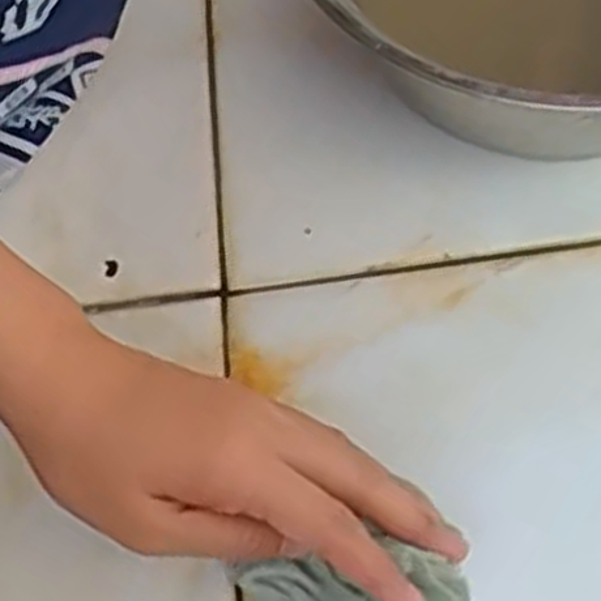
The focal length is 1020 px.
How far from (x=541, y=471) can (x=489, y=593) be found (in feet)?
0.17

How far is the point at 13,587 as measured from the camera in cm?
42.2

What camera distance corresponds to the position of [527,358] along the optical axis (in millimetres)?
447

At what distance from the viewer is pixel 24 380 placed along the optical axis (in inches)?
13.87

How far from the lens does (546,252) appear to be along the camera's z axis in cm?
47.0

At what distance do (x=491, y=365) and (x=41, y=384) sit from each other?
195mm

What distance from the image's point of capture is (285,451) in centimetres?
35.9

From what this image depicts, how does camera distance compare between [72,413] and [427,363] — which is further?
[427,363]

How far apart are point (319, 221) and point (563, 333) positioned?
126 millimetres

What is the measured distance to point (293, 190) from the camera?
0.51 m

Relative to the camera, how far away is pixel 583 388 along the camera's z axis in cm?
43.8

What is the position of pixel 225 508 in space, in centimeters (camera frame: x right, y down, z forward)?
(-2.4, 6.8, 35.1)

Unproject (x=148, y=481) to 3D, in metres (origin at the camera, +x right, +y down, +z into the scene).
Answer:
(-0.049, 0.058, 0.350)

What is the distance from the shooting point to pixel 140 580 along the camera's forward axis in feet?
1.37

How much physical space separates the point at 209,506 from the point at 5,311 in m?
0.09

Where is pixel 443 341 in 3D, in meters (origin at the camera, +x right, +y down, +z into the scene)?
(0.064, 0.018, 0.457)

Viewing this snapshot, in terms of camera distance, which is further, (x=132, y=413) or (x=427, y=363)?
(x=427, y=363)

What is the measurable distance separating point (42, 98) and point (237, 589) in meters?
0.24

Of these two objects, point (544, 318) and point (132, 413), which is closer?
point (132, 413)

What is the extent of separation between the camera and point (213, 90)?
0.54m

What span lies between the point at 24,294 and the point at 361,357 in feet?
0.52
